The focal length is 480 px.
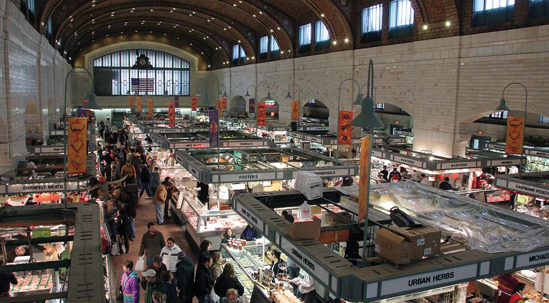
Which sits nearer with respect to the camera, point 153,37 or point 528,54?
point 528,54

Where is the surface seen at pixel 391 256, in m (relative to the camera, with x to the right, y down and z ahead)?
(1.17, 1.05, 4.76)

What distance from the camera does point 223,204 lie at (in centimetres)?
1262

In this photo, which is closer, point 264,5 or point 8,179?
point 8,179

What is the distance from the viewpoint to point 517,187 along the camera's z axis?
34.8 ft

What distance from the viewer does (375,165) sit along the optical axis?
19156 mm

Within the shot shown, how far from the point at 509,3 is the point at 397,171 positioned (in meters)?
6.55

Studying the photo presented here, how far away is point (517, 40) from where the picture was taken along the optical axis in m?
14.9

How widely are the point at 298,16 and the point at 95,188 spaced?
20729 mm

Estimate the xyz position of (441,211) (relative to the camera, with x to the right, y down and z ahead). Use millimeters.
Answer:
(2387, 854, 6832)

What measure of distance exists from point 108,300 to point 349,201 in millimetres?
3815

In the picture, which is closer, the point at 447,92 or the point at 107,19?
the point at 447,92

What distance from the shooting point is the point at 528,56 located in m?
14.5

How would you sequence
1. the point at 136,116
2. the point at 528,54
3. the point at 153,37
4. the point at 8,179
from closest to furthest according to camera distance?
the point at 8,179 < the point at 528,54 < the point at 136,116 < the point at 153,37

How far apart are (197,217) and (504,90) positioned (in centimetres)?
1042

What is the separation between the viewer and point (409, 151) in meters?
16.9

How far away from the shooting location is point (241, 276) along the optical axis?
8.91 metres

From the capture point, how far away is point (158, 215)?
1443cm

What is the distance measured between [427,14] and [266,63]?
17.4 metres

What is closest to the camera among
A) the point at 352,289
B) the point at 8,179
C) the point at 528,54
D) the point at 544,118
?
the point at 352,289

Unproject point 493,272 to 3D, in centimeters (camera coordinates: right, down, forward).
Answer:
(235, 130, 512)

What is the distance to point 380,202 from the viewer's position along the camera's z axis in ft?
24.7

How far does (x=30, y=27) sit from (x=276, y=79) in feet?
58.2
